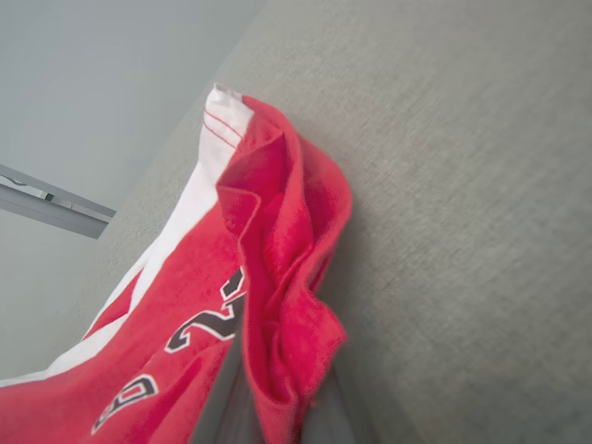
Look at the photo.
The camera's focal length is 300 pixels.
Q: Compare the surface at (132, 172) with the surface at (533, 60): which one is closer to the camera? Reply in plain English.
A: the surface at (533, 60)
Q: What's the depth to the surface at (86, 34)? Reply in plain English.
A: I'd estimate 15.9 inches.
Q: Tell me the distance from the viewpoint to the surface at (420, 108). Reply in plain English.
A: Approximately 3.9 inches.
Q: In terms of depth, which comes first from the camera: the surface at (31, 32) or the surface at (383, 348)? Reply in plain English.
A: The surface at (383, 348), I think.
Q: The surface at (11, 191) — depth? Reply in plain English.
A: The depth is 18.3 inches.
Q: how far is the surface at (132, 172) from the surface at (86, 34) in real life
Reply in plain English.
A: Roughly 8.3 inches.
